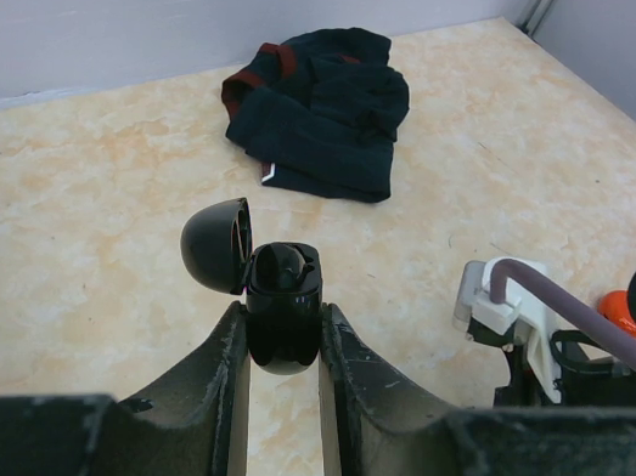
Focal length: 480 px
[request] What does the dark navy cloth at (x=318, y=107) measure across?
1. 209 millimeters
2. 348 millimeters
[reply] 1.
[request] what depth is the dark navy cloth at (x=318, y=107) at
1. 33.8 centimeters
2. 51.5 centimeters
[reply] 2.
